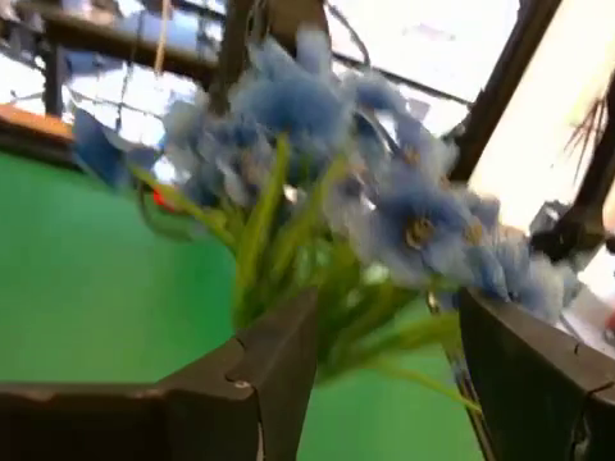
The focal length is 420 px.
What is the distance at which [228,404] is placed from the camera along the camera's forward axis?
0.05 m

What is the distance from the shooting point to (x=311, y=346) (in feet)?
0.31

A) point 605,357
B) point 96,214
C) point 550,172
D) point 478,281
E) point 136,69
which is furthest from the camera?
point 550,172

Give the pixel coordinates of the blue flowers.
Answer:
(364, 192)

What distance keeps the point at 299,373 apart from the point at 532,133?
9.196ft

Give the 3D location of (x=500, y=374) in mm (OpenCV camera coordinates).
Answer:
(38, 29, 79)

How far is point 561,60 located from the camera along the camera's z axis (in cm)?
224.3

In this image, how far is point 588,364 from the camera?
0.06m

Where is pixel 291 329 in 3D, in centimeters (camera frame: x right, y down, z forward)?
(-0.3, 1.9, 7.9)

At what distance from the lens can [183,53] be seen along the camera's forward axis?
2.823 ft

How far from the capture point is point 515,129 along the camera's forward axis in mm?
2437

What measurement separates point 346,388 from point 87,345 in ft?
0.83

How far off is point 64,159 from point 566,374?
2.341 ft

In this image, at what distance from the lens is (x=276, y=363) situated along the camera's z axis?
0.224 ft

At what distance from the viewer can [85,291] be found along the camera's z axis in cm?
45.2

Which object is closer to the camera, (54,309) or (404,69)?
(54,309)

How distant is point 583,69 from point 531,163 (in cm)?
59.2

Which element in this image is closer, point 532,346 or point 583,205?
point 532,346
